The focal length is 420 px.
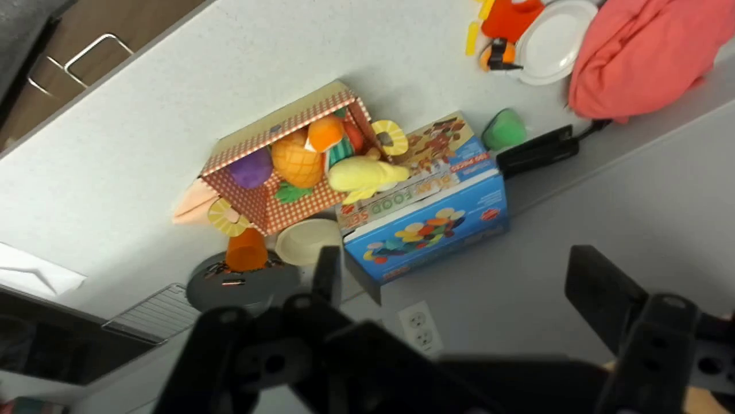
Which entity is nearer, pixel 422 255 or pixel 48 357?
pixel 422 255

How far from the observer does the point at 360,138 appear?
0.71 m

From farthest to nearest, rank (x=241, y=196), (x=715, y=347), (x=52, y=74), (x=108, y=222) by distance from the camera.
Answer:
1. (x=52, y=74)
2. (x=108, y=222)
3. (x=241, y=196)
4. (x=715, y=347)

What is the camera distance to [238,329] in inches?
4.07

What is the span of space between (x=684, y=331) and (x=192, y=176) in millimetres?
754

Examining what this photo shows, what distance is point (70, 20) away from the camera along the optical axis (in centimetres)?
94.1

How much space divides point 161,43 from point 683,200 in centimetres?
87.3

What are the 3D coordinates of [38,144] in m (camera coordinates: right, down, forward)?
(-0.495, -0.097, 0.630)

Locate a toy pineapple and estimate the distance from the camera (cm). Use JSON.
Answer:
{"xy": [297, 161], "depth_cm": 66.6}

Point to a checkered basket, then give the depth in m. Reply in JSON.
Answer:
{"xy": [275, 119], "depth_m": 0.661}

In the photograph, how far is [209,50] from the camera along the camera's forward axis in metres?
0.58

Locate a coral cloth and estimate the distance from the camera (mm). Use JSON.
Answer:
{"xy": [646, 57], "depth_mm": 721}

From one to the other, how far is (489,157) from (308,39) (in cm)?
33.9

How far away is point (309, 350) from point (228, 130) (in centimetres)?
64.4

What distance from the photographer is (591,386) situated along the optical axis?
0.285 feet

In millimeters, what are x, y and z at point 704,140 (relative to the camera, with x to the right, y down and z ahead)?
(612, -126, 770)

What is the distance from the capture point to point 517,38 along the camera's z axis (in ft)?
2.20

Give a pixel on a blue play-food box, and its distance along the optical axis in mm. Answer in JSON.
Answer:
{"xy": [428, 221], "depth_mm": 719}

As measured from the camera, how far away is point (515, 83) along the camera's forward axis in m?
0.76

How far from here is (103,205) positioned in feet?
2.44

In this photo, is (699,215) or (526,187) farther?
(526,187)
